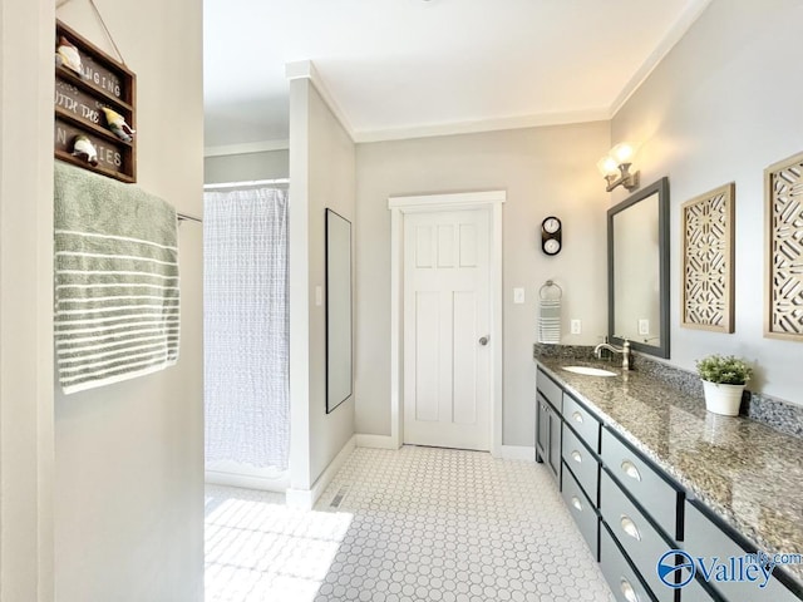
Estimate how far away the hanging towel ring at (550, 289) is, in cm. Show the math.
Edge pixels: (538, 291), (562, 291)
Physical span ≈ 17.6 cm
Span in pixels = 562 − 538 = 24 px
Focal length ≈ 350 px
Distance from the camera = focal length × physical span ÷ span in pixels = 350 × 17.6 ÷ 24 = 256.7 cm
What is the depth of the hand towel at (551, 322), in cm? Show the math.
Edge pixels: (549, 300), (549, 344)
Physical span ≈ 31.2 cm
Span in pixels = 344 − 300 = 44 px
Distance from the camera = focal length × physical span ÷ span in pixels = 350 × 31.2 ÷ 44 = 248.2 cm
